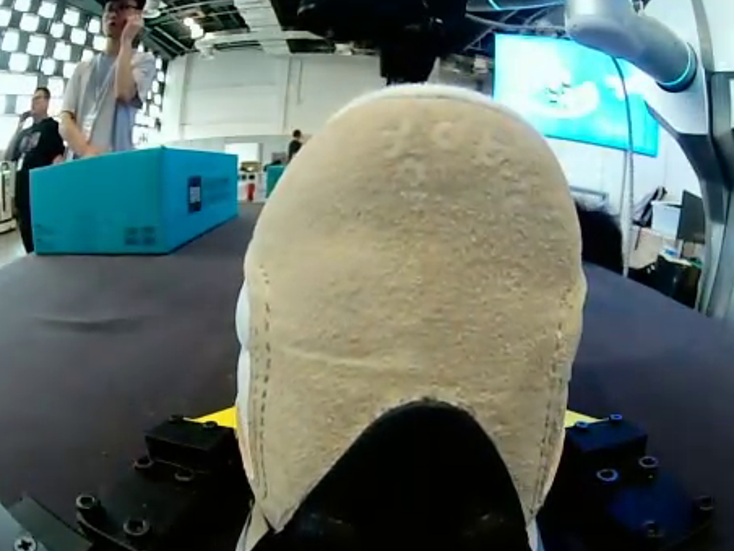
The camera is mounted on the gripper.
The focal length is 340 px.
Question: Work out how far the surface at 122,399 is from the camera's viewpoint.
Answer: approx. 14 cm

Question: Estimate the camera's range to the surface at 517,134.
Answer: approx. 6 cm

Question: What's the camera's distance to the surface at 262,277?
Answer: approx. 6 cm

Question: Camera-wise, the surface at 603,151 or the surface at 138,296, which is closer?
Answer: the surface at 138,296

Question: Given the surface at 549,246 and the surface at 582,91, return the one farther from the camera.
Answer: the surface at 582,91

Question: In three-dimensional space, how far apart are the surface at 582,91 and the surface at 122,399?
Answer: approx. 213 cm

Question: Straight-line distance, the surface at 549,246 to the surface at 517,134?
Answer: approx. 2 cm

